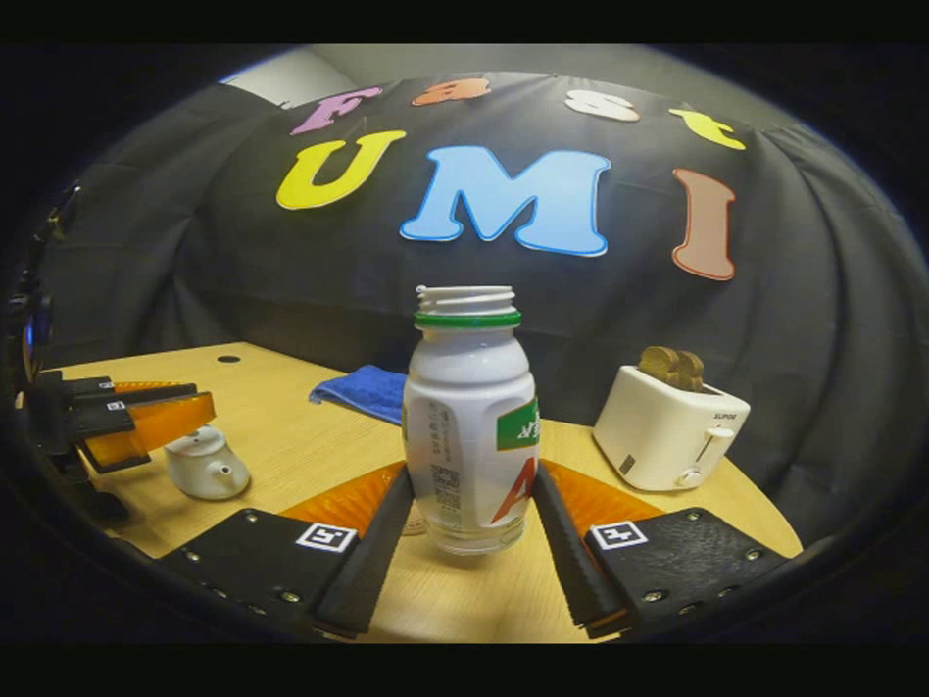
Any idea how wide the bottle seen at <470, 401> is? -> 51 millimetres.
